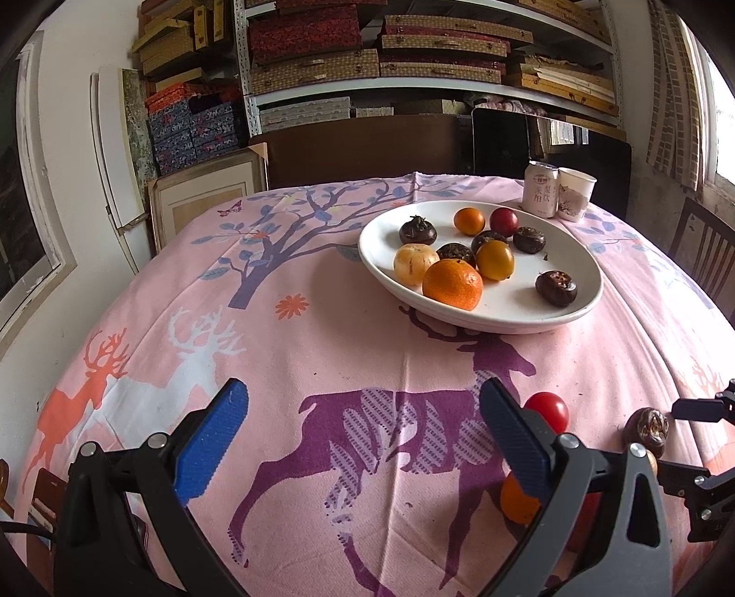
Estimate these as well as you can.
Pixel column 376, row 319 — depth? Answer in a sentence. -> Pixel column 376, row 319 lies at roughly 23.3 cm from the camera.
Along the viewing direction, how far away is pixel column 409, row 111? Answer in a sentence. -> The camera depth at pixel column 409, row 111 is 107.8 cm.
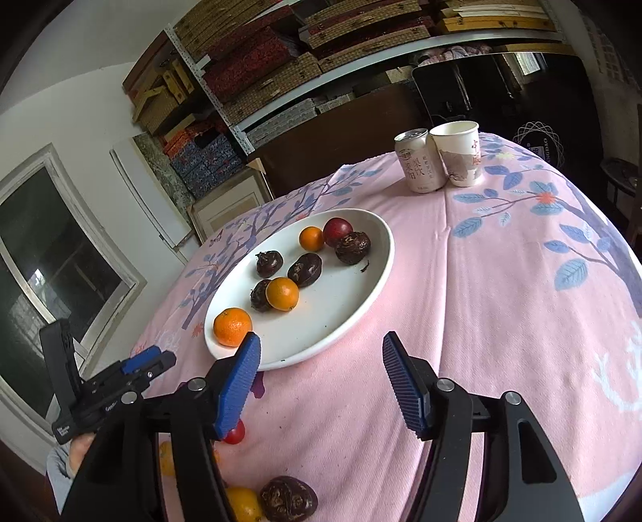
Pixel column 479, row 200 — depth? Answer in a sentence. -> Pixel column 479, row 200 lies at roughly 25.6 cm from the camera.
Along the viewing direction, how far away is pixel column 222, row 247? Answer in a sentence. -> The camera depth at pixel column 222, row 247 is 61.4 cm.
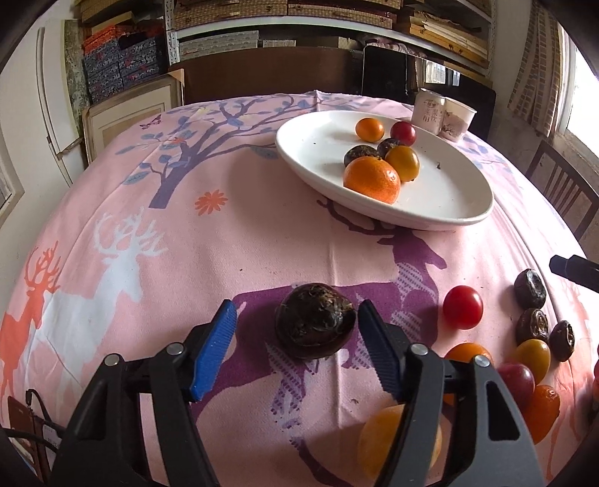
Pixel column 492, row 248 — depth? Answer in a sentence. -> Pixel column 492, row 248 lies at roughly 17.1 cm from the camera.
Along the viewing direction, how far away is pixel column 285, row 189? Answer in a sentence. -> The camera depth at pixel column 285, row 189 is 21.2 cm.
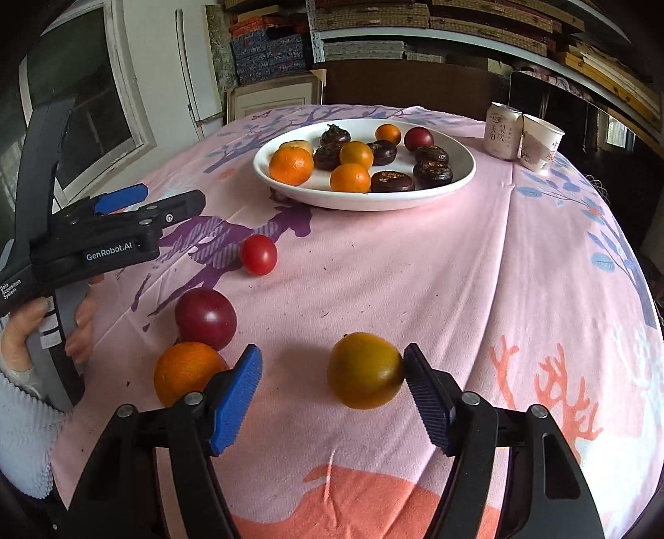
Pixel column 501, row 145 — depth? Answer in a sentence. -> Pixel column 501, row 145 lies at roughly 29.4 cm from the camera.
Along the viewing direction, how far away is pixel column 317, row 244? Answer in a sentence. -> The camera depth at pixel column 317, row 244 is 20.4 cm.
